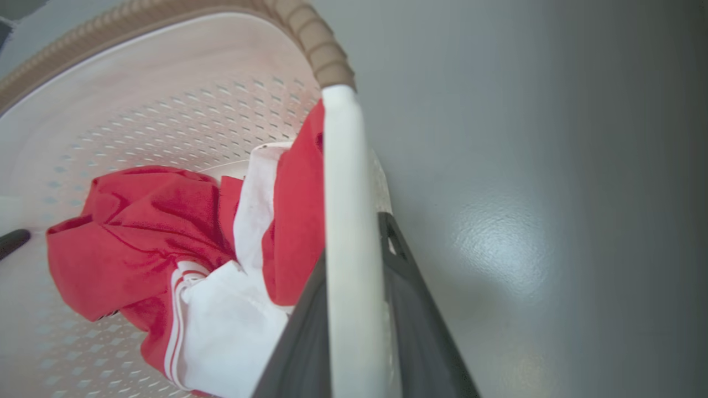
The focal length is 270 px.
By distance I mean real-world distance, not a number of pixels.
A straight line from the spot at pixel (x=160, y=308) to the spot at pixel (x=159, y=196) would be 80 millimeters long.
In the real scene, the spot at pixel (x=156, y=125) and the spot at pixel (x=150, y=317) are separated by 139 millimeters, point to point.
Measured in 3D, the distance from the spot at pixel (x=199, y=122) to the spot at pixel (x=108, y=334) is 187 millimeters.
